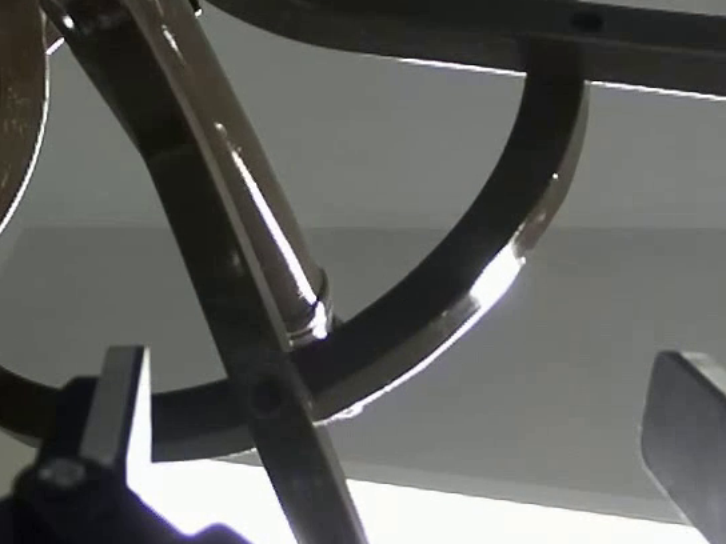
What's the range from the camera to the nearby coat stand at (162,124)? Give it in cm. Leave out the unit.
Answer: 26
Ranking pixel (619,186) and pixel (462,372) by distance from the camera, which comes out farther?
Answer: pixel (619,186)
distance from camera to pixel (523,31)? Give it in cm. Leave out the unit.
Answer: 28
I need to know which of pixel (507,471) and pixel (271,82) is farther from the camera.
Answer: pixel (271,82)
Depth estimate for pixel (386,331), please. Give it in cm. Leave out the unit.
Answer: 26
